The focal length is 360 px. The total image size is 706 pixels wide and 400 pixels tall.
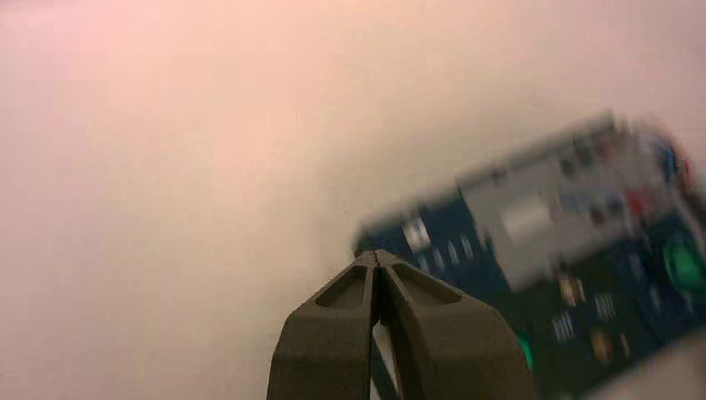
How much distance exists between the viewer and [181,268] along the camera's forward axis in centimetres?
33.0

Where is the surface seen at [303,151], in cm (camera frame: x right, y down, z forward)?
(-5.0, -5.1, 37.1)

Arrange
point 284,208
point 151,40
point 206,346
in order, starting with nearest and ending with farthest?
point 206,346 → point 284,208 → point 151,40

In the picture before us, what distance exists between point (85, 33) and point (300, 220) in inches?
12.89

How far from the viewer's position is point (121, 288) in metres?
0.32

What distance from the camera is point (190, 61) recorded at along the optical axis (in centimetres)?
39.7

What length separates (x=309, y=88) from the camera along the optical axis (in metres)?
0.39

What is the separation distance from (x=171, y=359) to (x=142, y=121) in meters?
0.24

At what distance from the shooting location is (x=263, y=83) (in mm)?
393

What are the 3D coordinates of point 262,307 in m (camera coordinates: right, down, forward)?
(-0.080, 0.096, 0.321)

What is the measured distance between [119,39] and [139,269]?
0.862 feet

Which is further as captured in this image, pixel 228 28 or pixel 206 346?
pixel 228 28

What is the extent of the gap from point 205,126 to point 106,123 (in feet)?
0.33

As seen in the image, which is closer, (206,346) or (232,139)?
(206,346)

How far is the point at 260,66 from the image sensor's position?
400 mm

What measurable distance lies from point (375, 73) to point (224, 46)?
17.4 centimetres

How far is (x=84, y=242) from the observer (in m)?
0.33

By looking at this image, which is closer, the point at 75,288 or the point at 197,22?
the point at 75,288

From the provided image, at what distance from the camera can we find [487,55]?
42.2 cm

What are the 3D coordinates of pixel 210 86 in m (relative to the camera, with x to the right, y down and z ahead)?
(-0.154, -0.124, 0.389)

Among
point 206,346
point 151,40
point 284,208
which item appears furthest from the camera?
point 151,40

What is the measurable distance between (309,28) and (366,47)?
71 millimetres

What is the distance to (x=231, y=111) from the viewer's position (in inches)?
15.02
